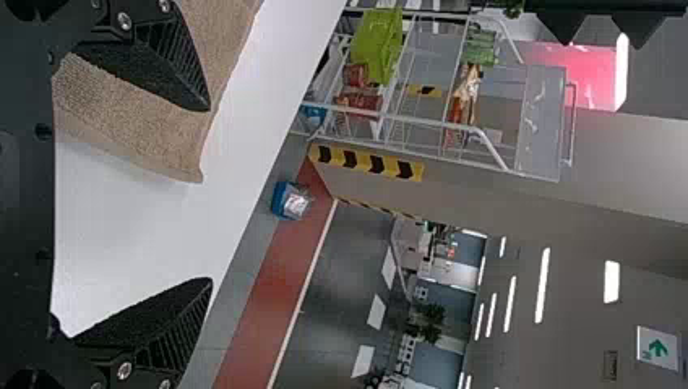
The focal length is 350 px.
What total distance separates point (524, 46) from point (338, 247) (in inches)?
96.50

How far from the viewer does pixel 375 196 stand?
280.7 cm

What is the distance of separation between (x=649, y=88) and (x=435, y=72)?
2.877 m

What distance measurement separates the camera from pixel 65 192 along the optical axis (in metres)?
0.233

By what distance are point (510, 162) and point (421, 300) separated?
399.12 inches

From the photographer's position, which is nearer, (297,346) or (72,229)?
(72,229)

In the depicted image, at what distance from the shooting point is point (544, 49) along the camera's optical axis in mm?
2522

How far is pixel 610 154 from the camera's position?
6.732 ft

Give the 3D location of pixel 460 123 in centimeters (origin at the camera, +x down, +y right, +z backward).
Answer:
(-30.1, 48.2, -153.3)

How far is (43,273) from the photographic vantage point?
86 millimetres

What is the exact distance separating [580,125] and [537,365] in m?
4.400

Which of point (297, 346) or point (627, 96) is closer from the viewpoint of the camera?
point (297, 346)

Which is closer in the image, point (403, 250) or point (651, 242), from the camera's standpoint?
point (651, 242)

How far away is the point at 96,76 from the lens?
234mm

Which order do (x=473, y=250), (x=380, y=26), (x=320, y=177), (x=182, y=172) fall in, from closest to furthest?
(x=182, y=172) < (x=380, y=26) < (x=320, y=177) < (x=473, y=250)

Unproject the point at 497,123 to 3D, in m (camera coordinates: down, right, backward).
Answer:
(-0.451, 0.964, -2.288)

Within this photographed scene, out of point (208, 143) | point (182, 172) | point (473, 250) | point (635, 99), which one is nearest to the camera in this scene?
point (182, 172)

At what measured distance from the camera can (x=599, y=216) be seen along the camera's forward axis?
6.625ft

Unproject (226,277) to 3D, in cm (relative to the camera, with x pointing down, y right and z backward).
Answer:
(44.9, -65.0, -185.5)

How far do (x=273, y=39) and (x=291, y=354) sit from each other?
121.92 inches

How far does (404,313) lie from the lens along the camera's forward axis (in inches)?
419.96

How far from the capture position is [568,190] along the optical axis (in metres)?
2.007

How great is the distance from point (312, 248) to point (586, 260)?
3.533 meters
